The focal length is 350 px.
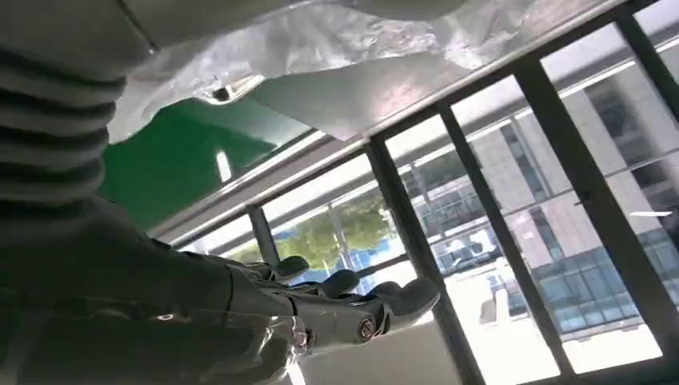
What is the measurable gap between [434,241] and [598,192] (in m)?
1.093

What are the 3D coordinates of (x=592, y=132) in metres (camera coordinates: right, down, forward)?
(1.596, -0.393, 2.167)

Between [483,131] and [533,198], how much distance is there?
57.1 cm

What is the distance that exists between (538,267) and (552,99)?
1.114m

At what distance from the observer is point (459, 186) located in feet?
8.411

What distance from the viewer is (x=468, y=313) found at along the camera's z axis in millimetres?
2527

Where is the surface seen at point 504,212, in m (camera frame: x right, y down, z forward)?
(1.152, 0.126, 2.419)

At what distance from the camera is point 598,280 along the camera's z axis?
85.21 inches

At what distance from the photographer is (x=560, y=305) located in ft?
7.403

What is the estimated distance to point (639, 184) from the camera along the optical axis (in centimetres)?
207.0

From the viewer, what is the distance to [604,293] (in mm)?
2150

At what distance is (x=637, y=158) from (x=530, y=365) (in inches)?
58.83

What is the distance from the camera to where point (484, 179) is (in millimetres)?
2469

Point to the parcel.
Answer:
[344, 41]

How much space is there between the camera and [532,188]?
7.657 feet
